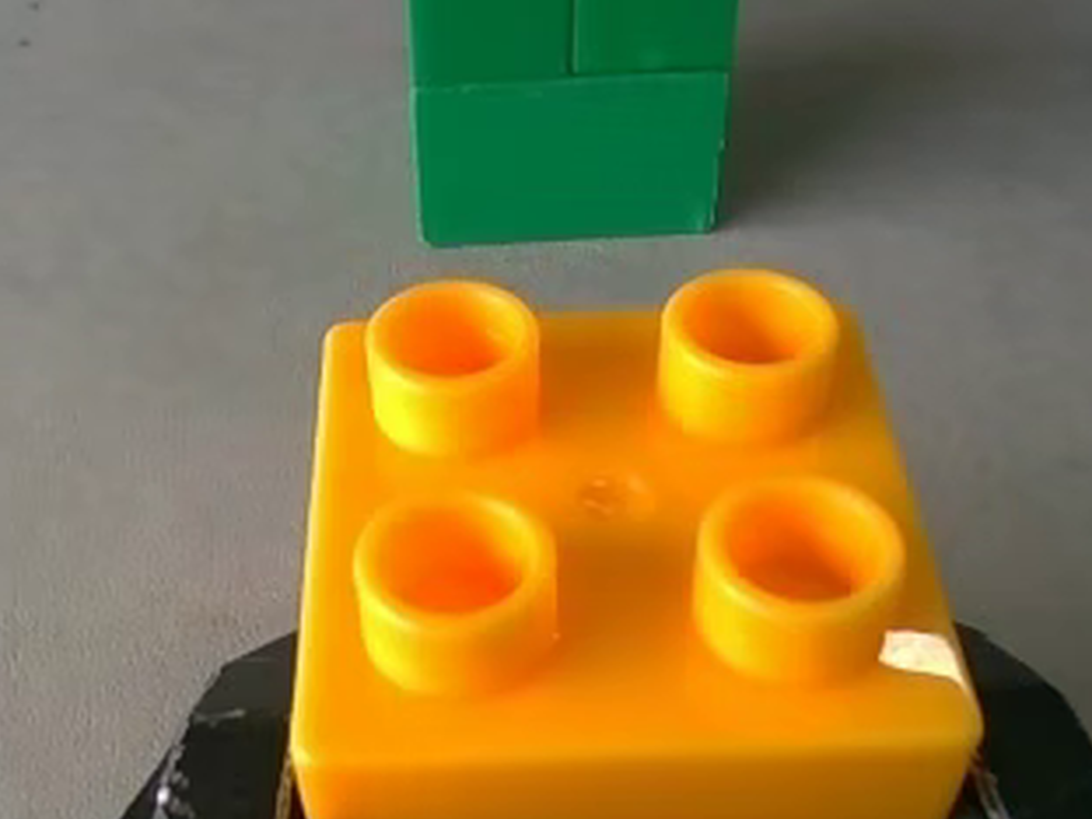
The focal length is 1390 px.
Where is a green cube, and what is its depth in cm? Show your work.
Pixel: (572, 155)
Endpoints: (419, 165), (723, 150)
Size in pixels = sqrt((723 - 419)**2 + (165 - 150)**2) = 304 px
Real size ~ 3.1 cm
Depth = focal length * real size / size in pixels = 1390 * 3.1 / 304 = 14.2 cm
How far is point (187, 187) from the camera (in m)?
0.156
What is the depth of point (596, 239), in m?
0.147
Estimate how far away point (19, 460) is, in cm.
12.8
